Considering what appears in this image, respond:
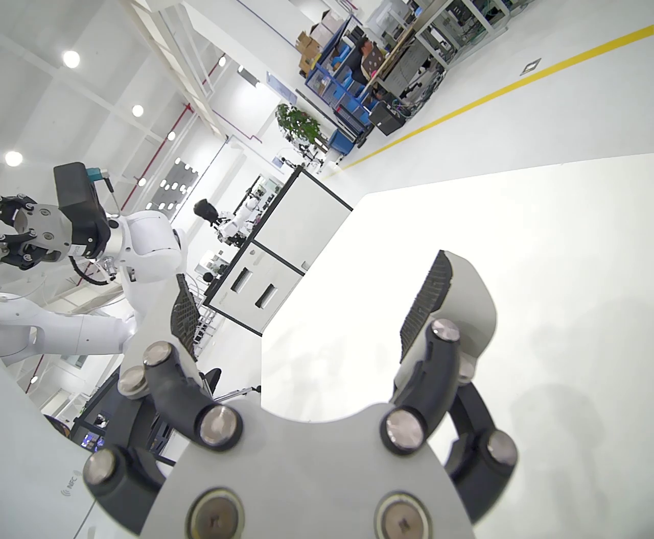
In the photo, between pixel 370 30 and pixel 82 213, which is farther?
pixel 370 30

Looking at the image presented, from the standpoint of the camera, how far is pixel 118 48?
9.899 ft

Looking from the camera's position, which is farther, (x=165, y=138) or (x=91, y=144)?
(x=165, y=138)

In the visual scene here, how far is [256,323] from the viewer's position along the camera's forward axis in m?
1.116

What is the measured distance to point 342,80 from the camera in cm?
325.1

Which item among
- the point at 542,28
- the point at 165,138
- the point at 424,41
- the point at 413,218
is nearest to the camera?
the point at 413,218

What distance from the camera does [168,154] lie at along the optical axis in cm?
507.2

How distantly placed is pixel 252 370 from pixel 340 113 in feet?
12.053

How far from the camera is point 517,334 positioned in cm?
20.4

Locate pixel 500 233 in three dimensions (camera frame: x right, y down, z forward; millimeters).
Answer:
(218, -28, 283)

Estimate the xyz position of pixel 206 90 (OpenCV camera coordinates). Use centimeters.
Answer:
(-230.6, -339.9, 486.9)

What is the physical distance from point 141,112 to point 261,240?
4909 millimetres

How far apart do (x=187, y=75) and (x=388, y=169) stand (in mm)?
3625

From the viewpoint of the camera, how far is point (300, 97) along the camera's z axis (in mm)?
3403

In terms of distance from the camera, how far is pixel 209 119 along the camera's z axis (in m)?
4.931

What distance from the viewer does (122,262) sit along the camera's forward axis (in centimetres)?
38.2

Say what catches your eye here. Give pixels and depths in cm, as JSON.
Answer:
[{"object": "pale cabinet", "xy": [311, 209], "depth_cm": 102.5}, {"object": "white bench", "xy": [536, 230], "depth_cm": 24.5}]

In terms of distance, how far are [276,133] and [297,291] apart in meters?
5.294
